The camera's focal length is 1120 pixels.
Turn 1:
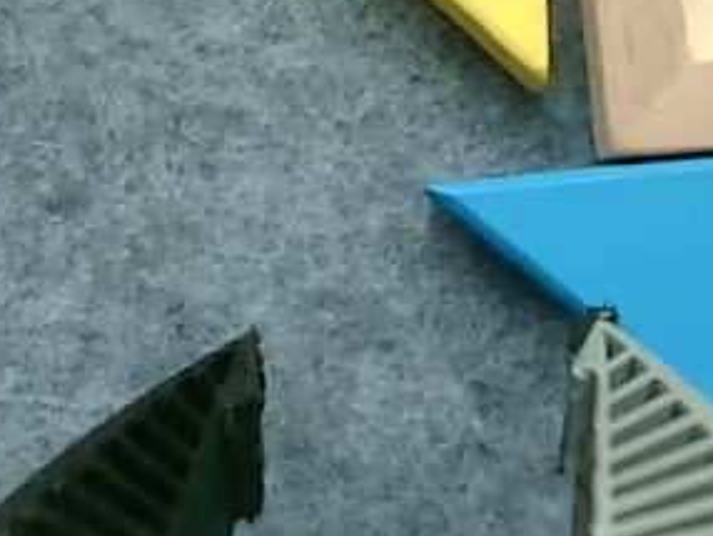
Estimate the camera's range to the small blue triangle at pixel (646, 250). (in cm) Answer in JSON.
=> {"result_cm": 12.1}
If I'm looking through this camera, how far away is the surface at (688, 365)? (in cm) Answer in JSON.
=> {"result_cm": 12.3}
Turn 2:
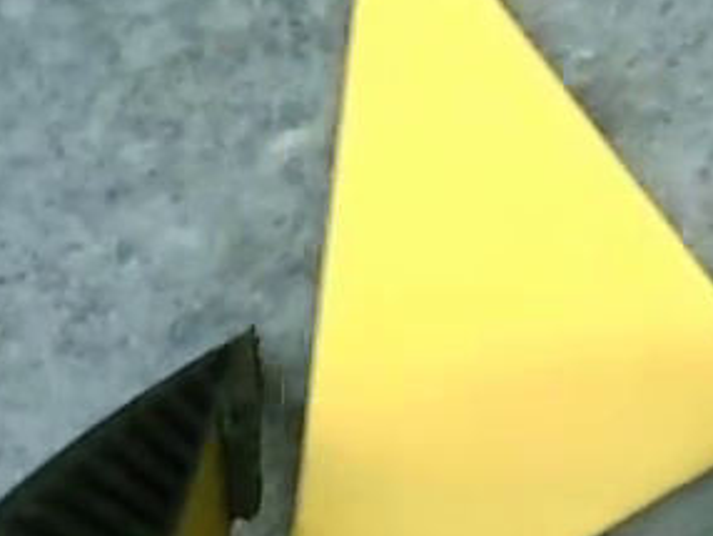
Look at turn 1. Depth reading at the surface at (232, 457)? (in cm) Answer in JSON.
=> {"result_cm": 11.1}
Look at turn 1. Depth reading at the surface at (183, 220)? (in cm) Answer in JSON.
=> {"result_cm": 13.3}
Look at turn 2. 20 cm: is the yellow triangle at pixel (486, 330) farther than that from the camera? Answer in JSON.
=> {"result": false}
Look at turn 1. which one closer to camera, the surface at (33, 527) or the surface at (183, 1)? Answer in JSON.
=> {"result": "surface at (33, 527)"}
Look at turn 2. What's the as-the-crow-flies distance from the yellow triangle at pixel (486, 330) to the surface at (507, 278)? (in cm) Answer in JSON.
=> {"result_cm": 0.6}
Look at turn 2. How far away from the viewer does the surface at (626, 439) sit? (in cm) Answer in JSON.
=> {"result_cm": 11.9}
